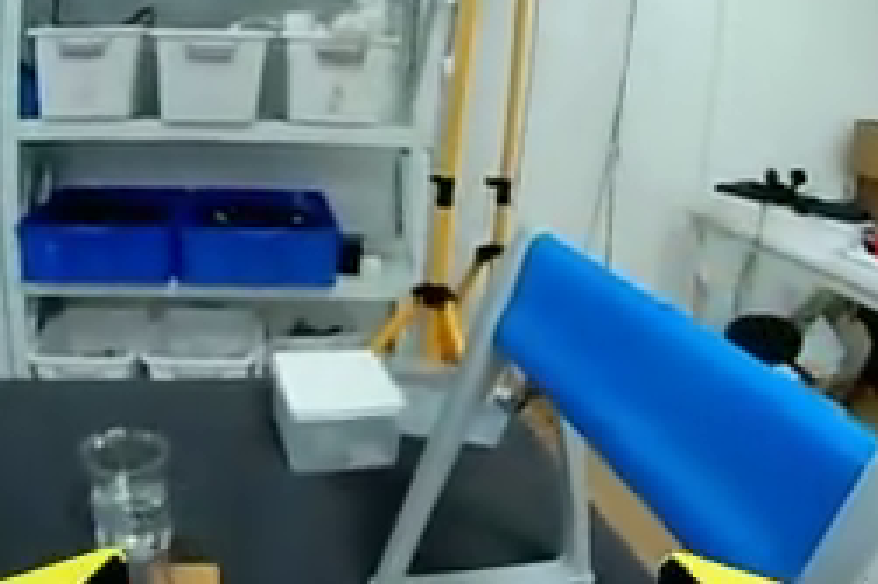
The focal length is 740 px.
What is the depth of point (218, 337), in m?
2.16
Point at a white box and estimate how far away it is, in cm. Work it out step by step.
Location: (334, 396)
Edges: (274, 412), (400, 412)
Apparent size = 400 - 274 = 126 px
Real size ≈ 11.3 cm
Distance = focal length * real size / apparent size = 740 * 11.3 / 126 = 66.4 cm
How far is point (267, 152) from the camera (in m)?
2.37
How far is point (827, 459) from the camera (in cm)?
18.9
